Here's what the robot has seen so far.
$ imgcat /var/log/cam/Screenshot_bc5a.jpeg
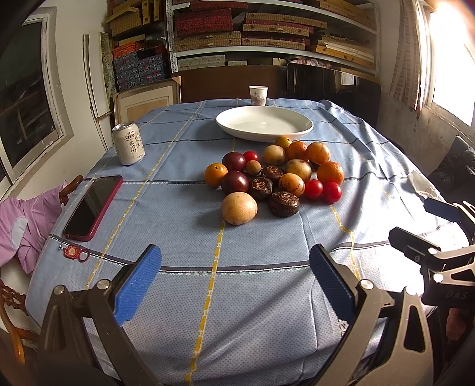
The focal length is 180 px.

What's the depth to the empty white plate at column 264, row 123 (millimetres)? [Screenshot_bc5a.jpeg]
500 mm
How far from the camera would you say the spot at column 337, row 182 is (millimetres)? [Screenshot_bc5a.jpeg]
257 mm
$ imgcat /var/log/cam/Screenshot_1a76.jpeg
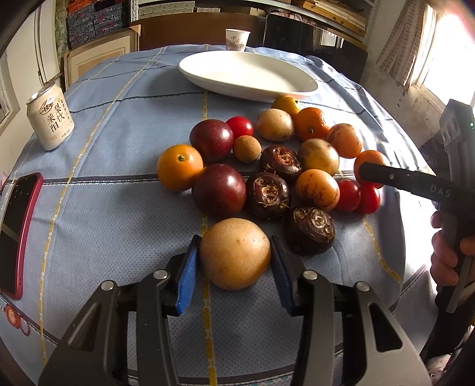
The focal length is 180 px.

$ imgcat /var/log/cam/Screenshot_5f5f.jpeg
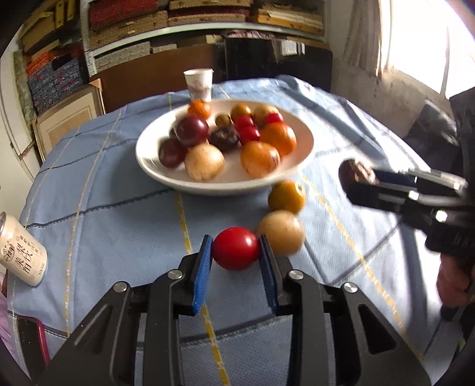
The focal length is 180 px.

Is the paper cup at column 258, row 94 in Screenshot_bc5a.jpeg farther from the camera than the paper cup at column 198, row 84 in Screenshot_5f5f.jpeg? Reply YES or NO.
YES
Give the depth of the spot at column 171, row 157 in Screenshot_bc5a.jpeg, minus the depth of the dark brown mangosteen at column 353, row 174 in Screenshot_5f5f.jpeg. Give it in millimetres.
263 mm
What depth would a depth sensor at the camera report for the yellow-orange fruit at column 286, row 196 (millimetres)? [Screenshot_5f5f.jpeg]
163 mm
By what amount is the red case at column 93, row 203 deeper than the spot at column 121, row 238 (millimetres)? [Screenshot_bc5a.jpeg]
44 mm
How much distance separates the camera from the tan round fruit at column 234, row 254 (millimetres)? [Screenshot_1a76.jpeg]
96 mm
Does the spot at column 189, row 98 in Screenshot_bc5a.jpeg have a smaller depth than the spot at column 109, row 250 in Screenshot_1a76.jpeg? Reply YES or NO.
NO
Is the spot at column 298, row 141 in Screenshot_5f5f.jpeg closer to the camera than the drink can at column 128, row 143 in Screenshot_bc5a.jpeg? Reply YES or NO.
YES
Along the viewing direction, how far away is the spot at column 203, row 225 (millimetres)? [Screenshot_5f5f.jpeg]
180 mm
